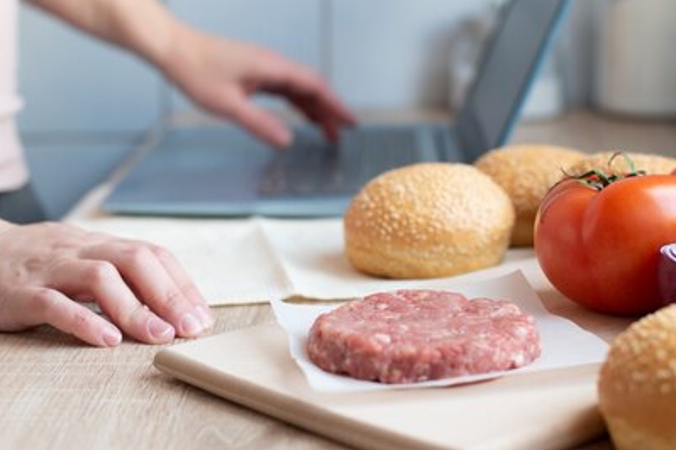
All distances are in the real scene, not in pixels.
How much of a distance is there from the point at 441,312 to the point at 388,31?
1261 millimetres

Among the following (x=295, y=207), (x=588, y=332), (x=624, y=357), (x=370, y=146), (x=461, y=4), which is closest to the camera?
(x=624, y=357)

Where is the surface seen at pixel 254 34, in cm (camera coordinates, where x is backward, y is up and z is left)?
(-202, 29, 12)

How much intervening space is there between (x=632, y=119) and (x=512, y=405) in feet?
3.97

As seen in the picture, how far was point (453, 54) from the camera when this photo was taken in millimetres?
1982

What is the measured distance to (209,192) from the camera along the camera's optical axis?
1.34 m

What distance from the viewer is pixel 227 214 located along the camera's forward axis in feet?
4.06

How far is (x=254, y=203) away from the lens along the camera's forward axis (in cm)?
126

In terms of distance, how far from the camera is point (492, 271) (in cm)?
99

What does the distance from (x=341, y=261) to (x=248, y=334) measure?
234mm

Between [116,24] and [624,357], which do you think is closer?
[624,357]

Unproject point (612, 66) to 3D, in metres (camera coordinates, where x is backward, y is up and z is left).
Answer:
(-1.85, 0.22, -0.38)

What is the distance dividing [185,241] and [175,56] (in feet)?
1.73

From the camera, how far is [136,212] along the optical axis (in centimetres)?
127

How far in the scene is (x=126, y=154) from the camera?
209 centimetres

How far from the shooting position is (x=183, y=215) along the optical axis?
4.10 feet

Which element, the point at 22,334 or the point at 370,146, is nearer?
the point at 22,334

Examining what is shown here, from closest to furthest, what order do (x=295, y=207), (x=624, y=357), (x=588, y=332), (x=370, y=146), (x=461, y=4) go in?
1. (x=624, y=357)
2. (x=588, y=332)
3. (x=295, y=207)
4. (x=370, y=146)
5. (x=461, y=4)

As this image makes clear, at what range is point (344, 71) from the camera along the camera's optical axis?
6.62 feet

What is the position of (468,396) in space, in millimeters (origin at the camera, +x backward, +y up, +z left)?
(-707, -91, -69)

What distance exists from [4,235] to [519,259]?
38 cm

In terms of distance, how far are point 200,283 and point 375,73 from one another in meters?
1.06

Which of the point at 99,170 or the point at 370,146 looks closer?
the point at 370,146
